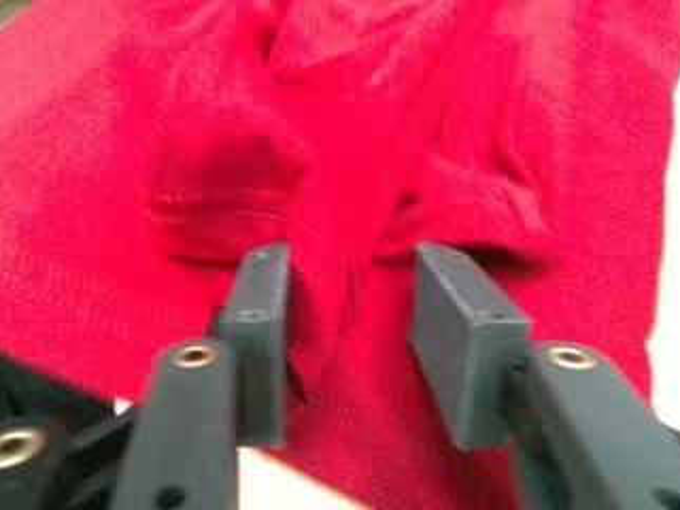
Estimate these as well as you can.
[INFO] the surface at column 562, row 411 vs the surface at column 194, row 179 farther: The surface at column 194, row 179.
[INFO] the surface at column 632, row 154 vs the cloth @ column 341, row 309 farther: The surface at column 632, row 154.
[INFO] the surface at column 103, row 351 vs the surface at column 251, row 177 farther: The surface at column 251, row 177.
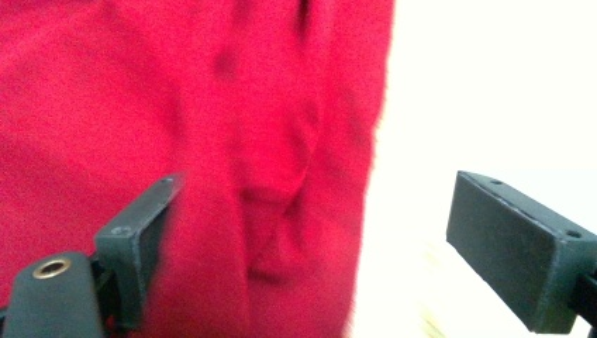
[INFO] the surface at column 501, row 73 vs the surface at column 296, row 92 farther: The surface at column 501, row 73.
[INFO] the surface at column 135, row 38 vs the surface at column 148, row 245 farther: The surface at column 135, row 38.
[INFO] the surface at column 202, row 224 vs the surface at column 262, row 88 farther: The surface at column 262, row 88.
